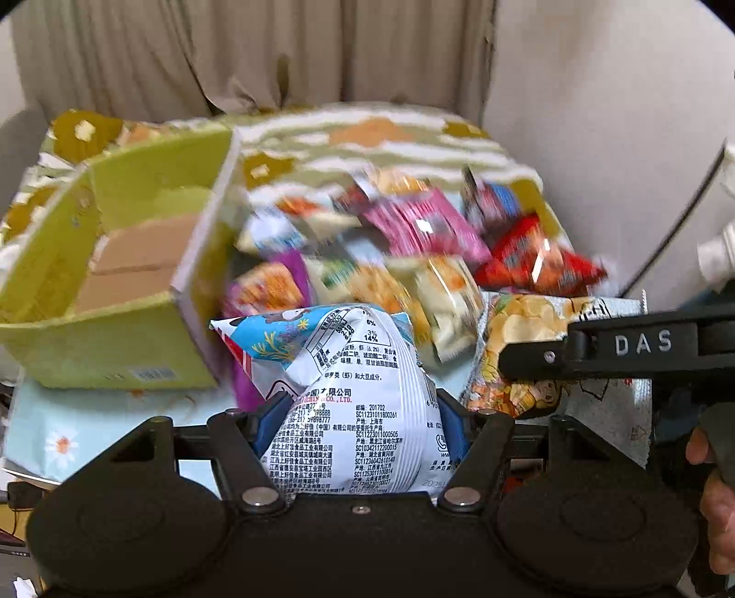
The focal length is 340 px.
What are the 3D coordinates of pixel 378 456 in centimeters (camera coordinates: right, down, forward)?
(0.5, 4.2, 10.0)

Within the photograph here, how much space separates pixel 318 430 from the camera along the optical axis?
0.324 ft

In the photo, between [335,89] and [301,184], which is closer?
[301,184]

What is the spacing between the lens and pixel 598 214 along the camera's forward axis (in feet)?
2.675

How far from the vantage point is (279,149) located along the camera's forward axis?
93.7cm

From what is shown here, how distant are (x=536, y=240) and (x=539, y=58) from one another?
42.78 inches

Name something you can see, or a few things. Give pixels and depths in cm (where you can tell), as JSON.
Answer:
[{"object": "light blue daisy cloth", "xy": [60, 432]}, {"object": "flowered green blanket", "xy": [376, 133], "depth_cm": 99.2}, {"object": "open green box", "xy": [115, 340], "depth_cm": 20.5}]

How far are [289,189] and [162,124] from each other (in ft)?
2.938

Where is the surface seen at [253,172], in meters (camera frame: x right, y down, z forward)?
(-0.302, -0.411, 0.858)

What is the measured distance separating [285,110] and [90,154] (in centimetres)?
76.1

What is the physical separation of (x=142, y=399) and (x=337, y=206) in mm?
301

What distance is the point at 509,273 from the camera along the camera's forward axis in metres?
0.342

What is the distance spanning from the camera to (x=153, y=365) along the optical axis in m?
0.238

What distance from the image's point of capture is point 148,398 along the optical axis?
0.277 metres

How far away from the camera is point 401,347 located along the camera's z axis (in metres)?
0.124

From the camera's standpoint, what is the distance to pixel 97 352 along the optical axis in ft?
0.691

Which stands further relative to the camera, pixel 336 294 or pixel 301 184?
pixel 301 184

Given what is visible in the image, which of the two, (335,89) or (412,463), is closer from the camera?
(412,463)
